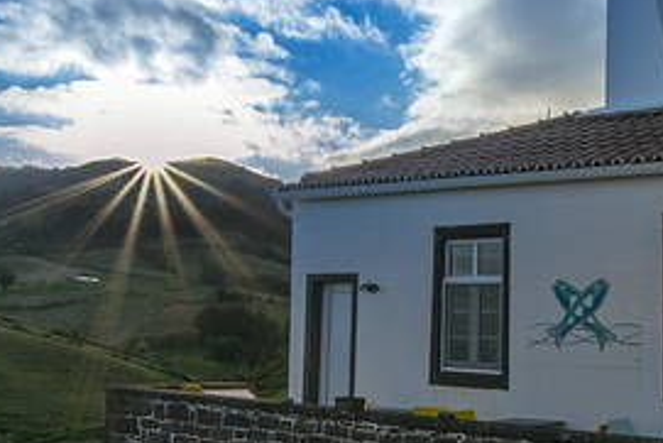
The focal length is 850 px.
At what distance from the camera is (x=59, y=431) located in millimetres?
38328

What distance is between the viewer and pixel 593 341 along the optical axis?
9461 millimetres

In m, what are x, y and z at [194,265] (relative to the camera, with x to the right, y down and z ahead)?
(-9.36, 3.13, 58.82)

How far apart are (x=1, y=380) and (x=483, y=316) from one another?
36188mm

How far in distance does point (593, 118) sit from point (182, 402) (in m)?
7.10

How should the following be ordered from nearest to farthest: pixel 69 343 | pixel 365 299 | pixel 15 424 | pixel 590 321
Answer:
pixel 590 321 → pixel 365 299 → pixel 15 424 → pixel 69 343

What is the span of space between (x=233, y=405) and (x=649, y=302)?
4948 millimetres

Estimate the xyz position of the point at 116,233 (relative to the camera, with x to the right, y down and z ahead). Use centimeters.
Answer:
(-1578, 103, 6337)

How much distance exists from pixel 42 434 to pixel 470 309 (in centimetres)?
3218

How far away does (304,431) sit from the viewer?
935 centimetres

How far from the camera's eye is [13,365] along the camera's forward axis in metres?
42.8

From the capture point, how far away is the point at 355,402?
8918 millimetres

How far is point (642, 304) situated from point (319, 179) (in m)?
5.24

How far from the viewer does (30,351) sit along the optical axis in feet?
146

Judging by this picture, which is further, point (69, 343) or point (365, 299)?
point (69, 343)

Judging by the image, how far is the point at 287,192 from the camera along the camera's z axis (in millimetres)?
12915

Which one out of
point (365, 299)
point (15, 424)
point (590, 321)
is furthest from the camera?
point (15, 424)

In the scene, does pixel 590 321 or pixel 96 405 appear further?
pixel 96 405

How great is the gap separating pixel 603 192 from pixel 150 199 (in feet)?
199

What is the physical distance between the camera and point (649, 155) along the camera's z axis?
9138 mm

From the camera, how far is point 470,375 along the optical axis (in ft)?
34.6

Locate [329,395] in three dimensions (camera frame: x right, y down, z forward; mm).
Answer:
(-31, 2598, 12522)

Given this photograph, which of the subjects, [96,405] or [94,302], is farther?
[94,302]
